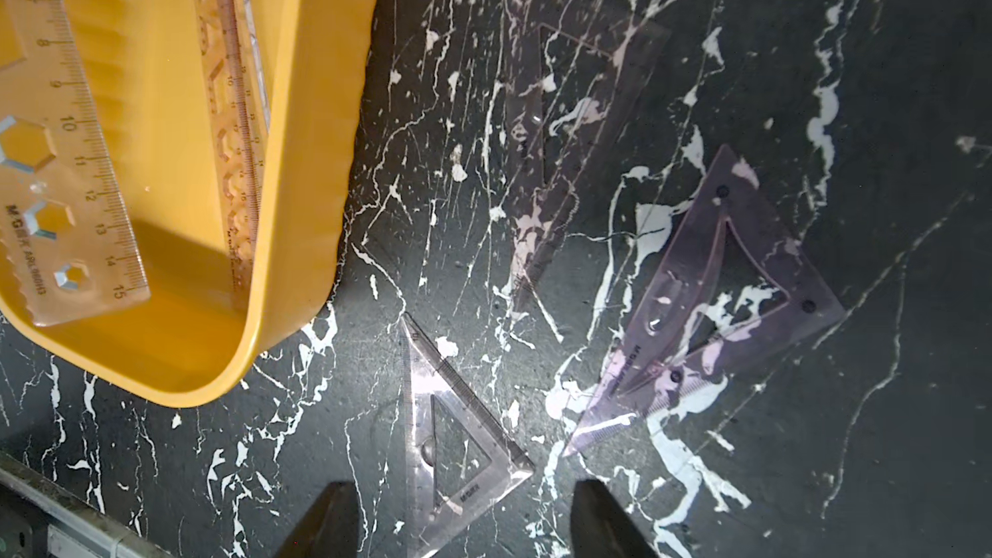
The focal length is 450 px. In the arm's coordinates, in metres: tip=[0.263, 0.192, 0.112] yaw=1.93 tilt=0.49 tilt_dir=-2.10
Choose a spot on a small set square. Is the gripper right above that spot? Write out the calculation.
Small set square: pixel (454, 452)
Spot straight below the gripper: (543, 354)
Offset right in the picture ≈ -0.041 m
Offset up in the picture ≈ -0.049 m
Picture right, in the arm's axes = (cos(yaw), sin(yaw)) = (cos(1.93), sin(1.93)) = (-0.352, 0.936)
Picture up, in the arm's axes = (-sin(yaw), cos(yaw)) = (-0.936, -0.352)
Move = offset right · picture right + offset up · picture up = -0.041 · (-0.352, 0.936) + (-0.049) · (-0.936, -0.352) = (0.060, -0.021) m
Target = tip + move = (0.263, 0.192) + (0.060, -0.021) = (0.323, 0.171) m
Length of the move = √(0.060² + (-0.021)²) = 0.064 m
Lined up (within 0.02 m)? 0.064 ≥ 0.02, so no
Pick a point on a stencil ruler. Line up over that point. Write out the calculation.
Stencil ruler: pixel (54, 121)
Spot straight below the gripper: (543, 354)
Offset right in the picture ≈ -0.181 m
Offset up in the picture ≈ 0.088 m
Picture right, in the arm's axes = (cos(yaw), sin(yaw)) = (cos(1.93), sin(1.93)) = (-0.352, 0.936)
Picture up, in the arm's axes = (-sin(yaw), cos(yaw)) = (-0.936, -0.352)
Move = offset right · picture right + offset up · picture up = -0.181 · (-0.352, 0.936) + 0.088 · (-0.936, -0.352) = (-0.019, -0.200) m
Target = tip + move = (0.263, 0.192) + (-0.019, -0.200) = (0.244, -0.008) m
Length of the move = √((-0.019)² + (-0.200)²) = 0.201 m
Lined up before the move (within 0.02 m)? 0.201 ≥ 0.02, so no
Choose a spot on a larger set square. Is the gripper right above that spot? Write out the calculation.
Larger set square: pixel (716, 301)
Spot straight below the gripper: (543, 354)
Offset right in the picture ≈ 0.064 m
Offset up in the picture ≈ 0.026 m
Picture right, in the arm's axes = (cos(yaw), sin(yaw)) = (cos(1.93), sin(1.93)) = (-0.352, 0.936)
Picture up, in the arm's axes = (-sin(yaw), cos(yaw)) = (-0.936, -0.352)
Move = offset right · picture right + offset up · picture up = 0.064 · (-0.352, 0.936) + 0.026 · (-0.936, -0.352) = (-0.047, 0.051) m
Target = tip + move = (0.263, 0.192) + (-0.047, 0.051) = (0.216, 0.243) m
Length of the move = √((-0.047)² + 0.051²) = 0.069 m
Lined up (within 0.02 m)? 0.069 ≥ 0.02, so no
